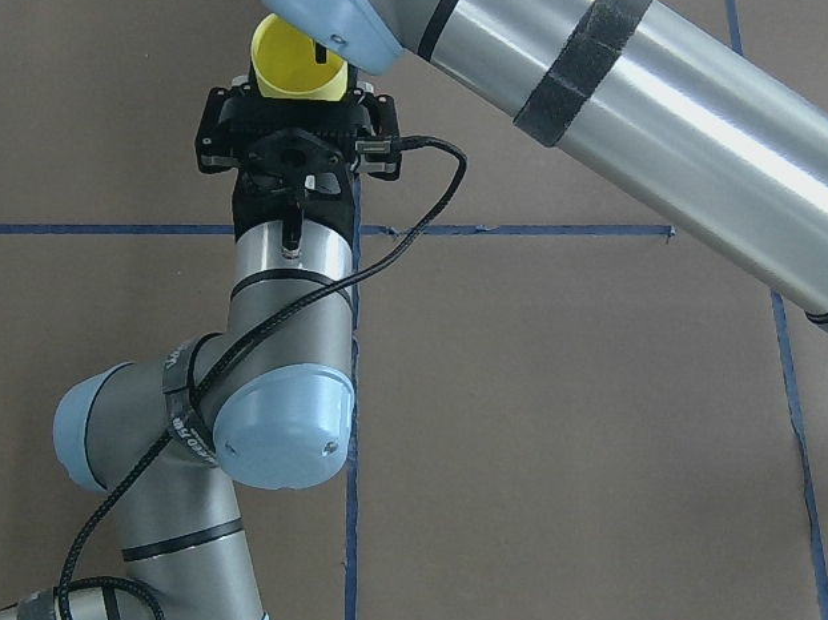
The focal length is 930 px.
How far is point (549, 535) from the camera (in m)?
0.795
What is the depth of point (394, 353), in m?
0.854
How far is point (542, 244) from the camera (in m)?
0.893
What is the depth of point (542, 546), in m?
0.792
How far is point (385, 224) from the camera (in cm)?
89.8
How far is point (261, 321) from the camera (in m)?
0.527
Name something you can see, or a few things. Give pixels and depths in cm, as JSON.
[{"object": "yellow plastic cup", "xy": [285, 65], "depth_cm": 63.5}]
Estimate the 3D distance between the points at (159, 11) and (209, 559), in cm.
65.9
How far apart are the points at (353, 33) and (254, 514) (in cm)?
49.1
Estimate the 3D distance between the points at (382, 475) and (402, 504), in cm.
3.1
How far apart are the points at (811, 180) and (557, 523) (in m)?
0.467
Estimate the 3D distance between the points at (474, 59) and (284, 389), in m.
0.200
